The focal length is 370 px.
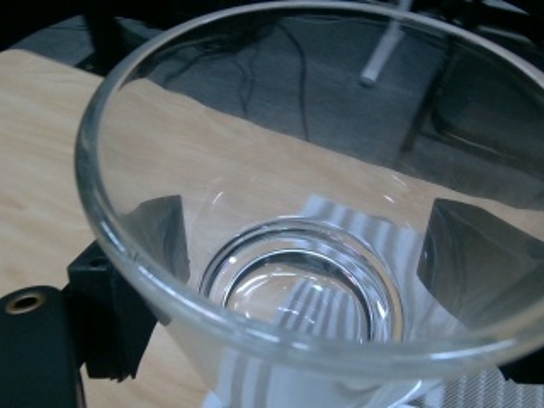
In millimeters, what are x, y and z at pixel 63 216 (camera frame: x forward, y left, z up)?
(343, 195, -12)

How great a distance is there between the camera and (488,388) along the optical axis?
0.260 meters

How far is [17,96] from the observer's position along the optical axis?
0.445m

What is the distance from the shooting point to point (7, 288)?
30.0cm

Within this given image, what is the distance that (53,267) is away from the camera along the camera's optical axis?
0.312 metres

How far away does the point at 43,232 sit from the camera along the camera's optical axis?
332 mm

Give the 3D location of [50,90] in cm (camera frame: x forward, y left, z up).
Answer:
(45.3, 27.6, 14.1)

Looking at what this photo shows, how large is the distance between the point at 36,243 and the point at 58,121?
16.5cm

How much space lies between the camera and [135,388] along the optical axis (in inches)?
10.20

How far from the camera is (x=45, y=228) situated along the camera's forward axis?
335 millimetres

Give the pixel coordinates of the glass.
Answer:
[332, 255]

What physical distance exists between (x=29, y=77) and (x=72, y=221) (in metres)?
0.256

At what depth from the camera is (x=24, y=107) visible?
0.433m
